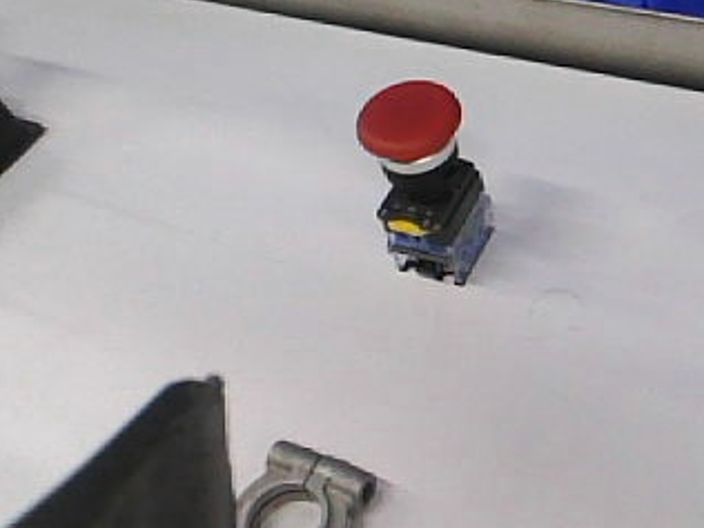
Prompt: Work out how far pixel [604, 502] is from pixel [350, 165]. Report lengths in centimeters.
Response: 19.5 cm.

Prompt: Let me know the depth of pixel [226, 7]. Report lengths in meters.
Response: 0.592 m.

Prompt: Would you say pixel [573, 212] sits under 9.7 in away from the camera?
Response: Nope.

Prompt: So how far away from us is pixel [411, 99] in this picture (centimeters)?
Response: 38.9 cm.

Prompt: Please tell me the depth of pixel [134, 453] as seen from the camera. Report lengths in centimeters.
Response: 9.9 cm.

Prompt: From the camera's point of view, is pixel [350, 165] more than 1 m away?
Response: Nope.

